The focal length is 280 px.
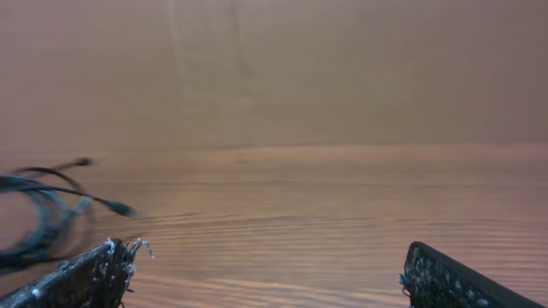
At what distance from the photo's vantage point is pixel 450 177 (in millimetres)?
461

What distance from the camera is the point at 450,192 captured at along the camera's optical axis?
42.5 cm

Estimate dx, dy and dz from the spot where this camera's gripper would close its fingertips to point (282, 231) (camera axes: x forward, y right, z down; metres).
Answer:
(0.289, 0.015, 0.074)

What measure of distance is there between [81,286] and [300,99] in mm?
563

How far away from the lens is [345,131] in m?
0.611

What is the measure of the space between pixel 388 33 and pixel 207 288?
523mm

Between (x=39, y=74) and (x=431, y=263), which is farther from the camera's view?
(x=39, y=74)

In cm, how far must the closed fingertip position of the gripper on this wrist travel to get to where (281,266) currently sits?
25.6

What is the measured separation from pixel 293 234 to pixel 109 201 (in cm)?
34.9

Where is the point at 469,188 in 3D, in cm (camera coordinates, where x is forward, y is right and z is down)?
(42.9, 30.9, 5.6)

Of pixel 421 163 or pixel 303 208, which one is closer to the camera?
pixel 303 208

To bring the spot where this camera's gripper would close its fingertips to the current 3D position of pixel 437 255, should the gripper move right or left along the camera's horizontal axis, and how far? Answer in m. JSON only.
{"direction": "right", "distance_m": 0.049}

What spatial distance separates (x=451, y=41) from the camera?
0.510 m

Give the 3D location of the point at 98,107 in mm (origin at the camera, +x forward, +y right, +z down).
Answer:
(694, -434, -114)

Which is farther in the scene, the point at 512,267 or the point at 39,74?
the point at 39,74

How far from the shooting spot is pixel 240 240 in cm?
37.6

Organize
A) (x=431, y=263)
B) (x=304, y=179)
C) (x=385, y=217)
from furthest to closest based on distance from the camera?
(x=304, y=179) → (x=385, y=217) → (x=431, y=263)

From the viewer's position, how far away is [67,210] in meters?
0.488

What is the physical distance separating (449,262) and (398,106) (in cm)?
55.3

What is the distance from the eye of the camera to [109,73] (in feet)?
2.141

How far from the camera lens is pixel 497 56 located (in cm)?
50.7

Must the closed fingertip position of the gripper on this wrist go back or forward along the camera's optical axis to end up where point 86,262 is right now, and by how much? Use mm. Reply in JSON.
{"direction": "back", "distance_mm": 22}

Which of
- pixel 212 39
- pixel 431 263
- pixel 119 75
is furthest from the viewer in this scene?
pixel 119 75

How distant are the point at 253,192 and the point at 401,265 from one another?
10.03 inches

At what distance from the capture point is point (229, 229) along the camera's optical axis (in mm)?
399

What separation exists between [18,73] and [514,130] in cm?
114.4

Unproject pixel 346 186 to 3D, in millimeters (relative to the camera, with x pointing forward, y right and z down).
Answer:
(469, 126, 58)
